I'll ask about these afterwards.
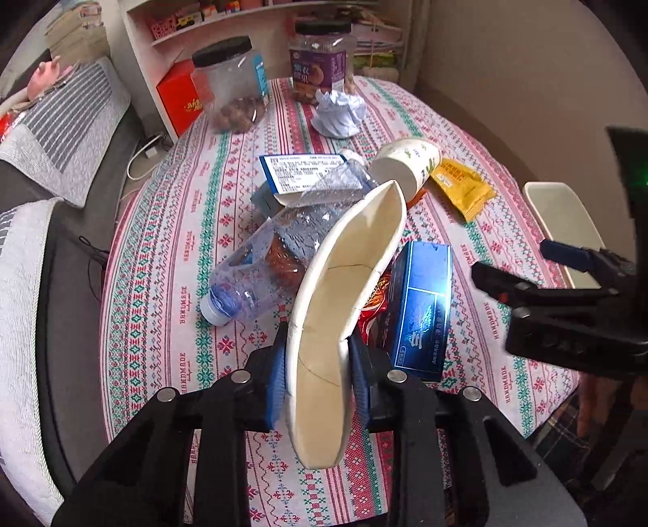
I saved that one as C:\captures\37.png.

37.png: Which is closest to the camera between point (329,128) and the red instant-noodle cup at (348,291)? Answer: red instant-noodle cup at (348,291)
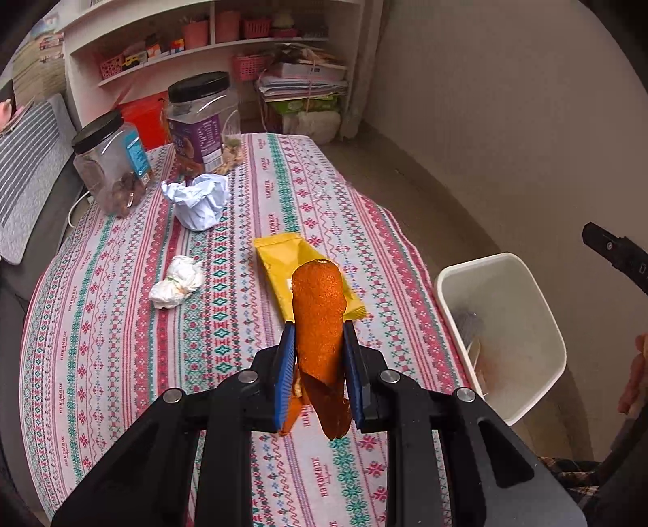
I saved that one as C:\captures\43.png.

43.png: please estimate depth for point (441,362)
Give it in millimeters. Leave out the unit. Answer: 230
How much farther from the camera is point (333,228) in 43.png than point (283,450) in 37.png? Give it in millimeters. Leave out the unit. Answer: 152
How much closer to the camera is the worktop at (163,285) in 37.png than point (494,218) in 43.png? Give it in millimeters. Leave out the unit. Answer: 335
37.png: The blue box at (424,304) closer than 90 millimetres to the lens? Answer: no
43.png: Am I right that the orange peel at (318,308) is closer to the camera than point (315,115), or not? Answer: yes
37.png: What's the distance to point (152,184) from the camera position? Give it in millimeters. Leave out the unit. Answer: 333
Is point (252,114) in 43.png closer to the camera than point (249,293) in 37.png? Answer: no
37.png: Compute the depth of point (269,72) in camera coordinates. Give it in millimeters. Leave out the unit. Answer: 951
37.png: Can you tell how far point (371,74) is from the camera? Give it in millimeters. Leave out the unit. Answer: 743
